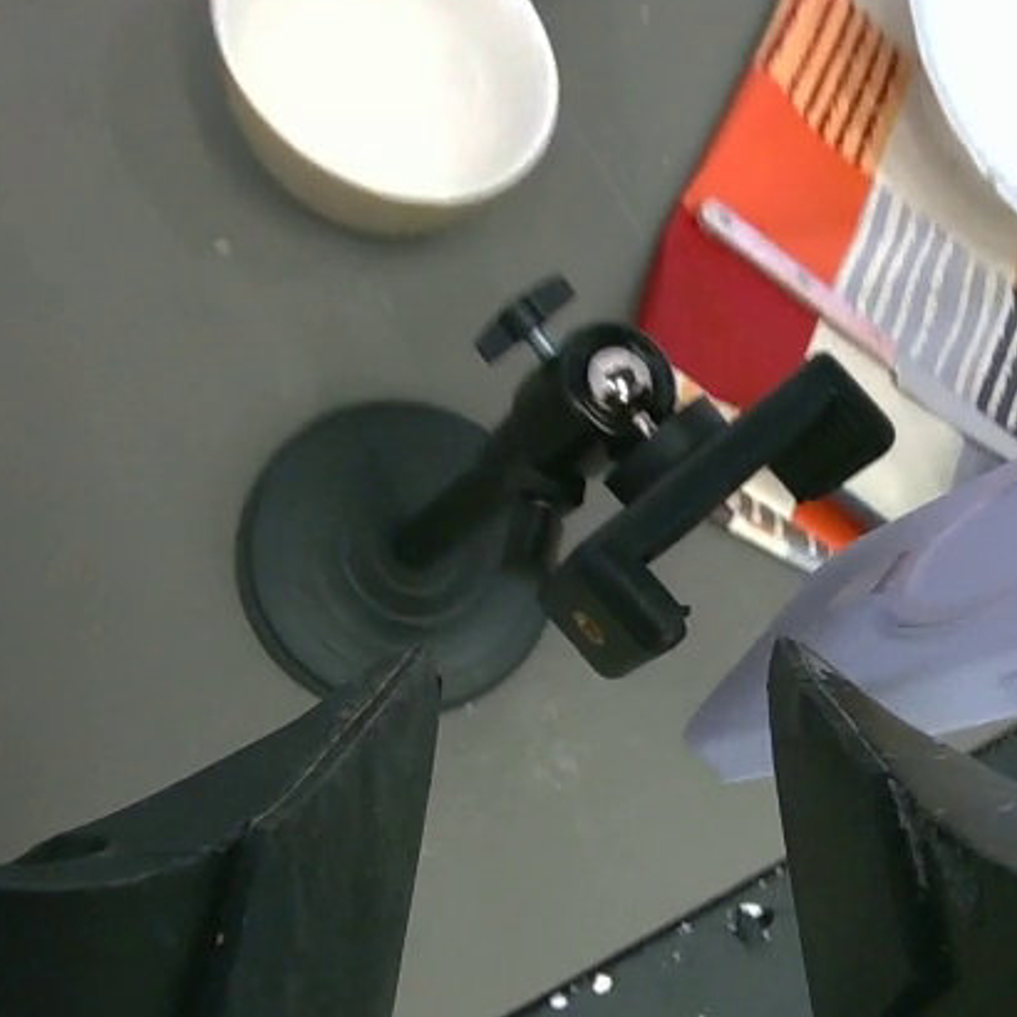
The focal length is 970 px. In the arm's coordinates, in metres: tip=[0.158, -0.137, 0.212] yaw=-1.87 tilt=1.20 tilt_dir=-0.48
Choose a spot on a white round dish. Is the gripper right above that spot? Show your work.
White round dish: at (390, 68)
Where the gripper would land: (346, 753)
Gap right in the image ≈ -0.010 m (as if seen from straight overhead; perspective puts the point's pixel right of the landing spot)
Gap up in the image ≈ 0.246 m
Image right, in the arm's axes = (cos(yaw), sin(yaw)) = (cos(-1.87), sin(-1.87)) = (-0.295, -0.956)
Image up, in the arm's axes = (-sin(yaw), cos(yaw)) = (0.956, -0.295)
Move = gap right * image right + gap up * image up = -0.010 * (-0.295, -0.956) + 0.246 * (0.956, -0.295) = (0.238, -0.063) m
New position = tip + move = (0.158, -0.137) + (0.238, -0.063) = (0.396, -0.200) m
Length of the move = sqrt(0.238^2 + (-0.063)^2) = 0.246 m
Lined up (within 0.02 m)? 0.246 >= 0.02, so no
